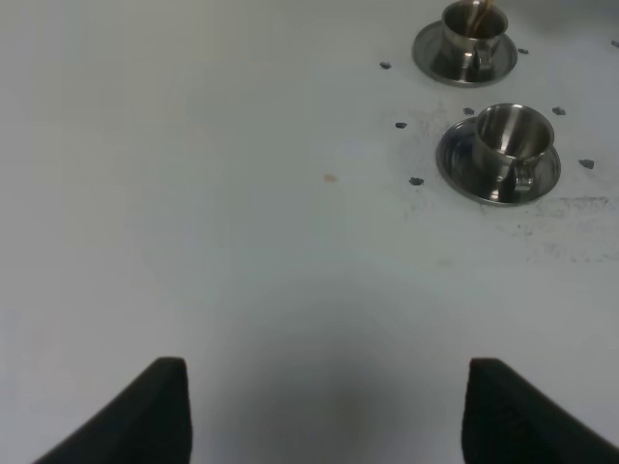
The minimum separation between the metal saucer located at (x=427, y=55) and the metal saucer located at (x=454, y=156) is 4.9 cm.
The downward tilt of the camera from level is 55°.
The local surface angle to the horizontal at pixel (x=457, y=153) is 26°.
